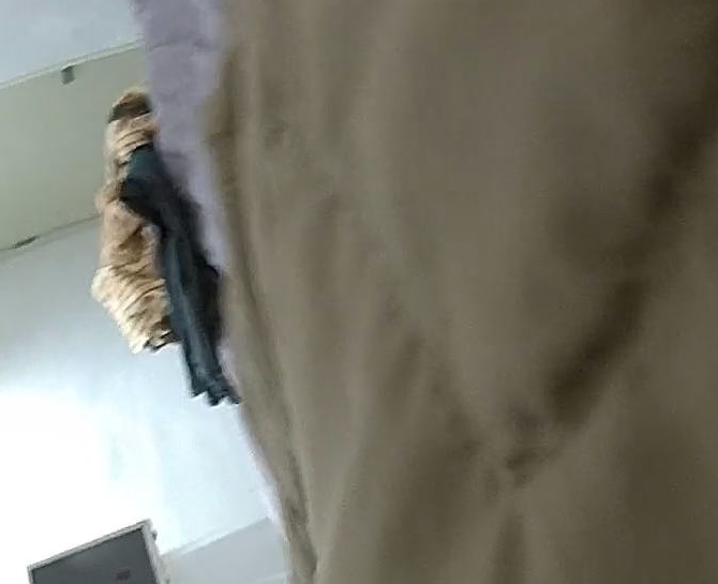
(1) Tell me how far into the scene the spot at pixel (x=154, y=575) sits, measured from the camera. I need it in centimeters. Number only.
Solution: 160.5
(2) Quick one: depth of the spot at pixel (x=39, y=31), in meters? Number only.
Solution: 1.851
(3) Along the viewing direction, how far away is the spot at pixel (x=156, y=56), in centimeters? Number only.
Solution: 83.1
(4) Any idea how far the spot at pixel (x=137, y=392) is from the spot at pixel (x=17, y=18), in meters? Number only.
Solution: 1.320
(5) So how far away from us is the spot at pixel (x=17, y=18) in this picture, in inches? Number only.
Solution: 70.4
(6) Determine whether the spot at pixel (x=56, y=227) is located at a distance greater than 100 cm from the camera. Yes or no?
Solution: Yes
